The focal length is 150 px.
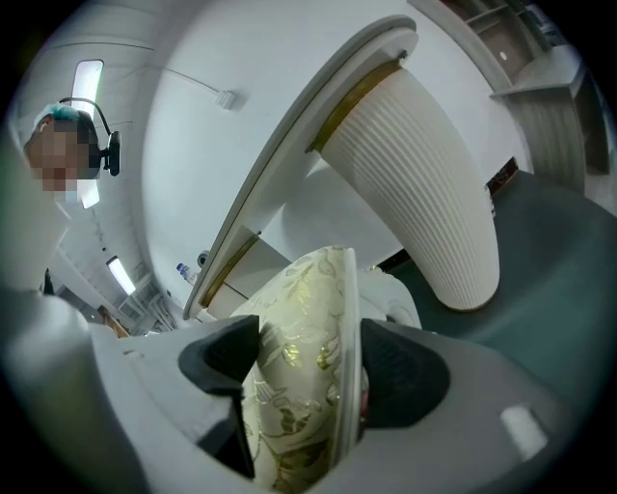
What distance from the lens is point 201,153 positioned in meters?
0.668

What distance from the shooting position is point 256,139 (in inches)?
21.91

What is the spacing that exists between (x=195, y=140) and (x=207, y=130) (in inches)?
5.46

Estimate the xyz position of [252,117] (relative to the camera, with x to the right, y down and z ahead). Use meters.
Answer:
(-0.256, -0.575, 0.493)

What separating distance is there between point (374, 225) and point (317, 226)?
0.926 ft

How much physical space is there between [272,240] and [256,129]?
0.615m

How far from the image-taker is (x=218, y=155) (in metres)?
0.655

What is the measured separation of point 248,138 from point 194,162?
490 millimetres

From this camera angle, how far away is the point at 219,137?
0.585 meters

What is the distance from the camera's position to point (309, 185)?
634 millimetres

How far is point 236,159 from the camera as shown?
0.646 m

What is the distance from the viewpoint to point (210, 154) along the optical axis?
0.660 meters

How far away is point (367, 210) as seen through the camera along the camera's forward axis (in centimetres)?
61.4

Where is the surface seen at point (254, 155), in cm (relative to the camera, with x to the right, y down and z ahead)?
(-26.4, -43.8, 61.1)

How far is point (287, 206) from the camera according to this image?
2.384 ft

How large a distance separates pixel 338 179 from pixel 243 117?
53.3 cm

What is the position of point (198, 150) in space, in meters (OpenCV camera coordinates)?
(-0.681, -0.583, 0.661)
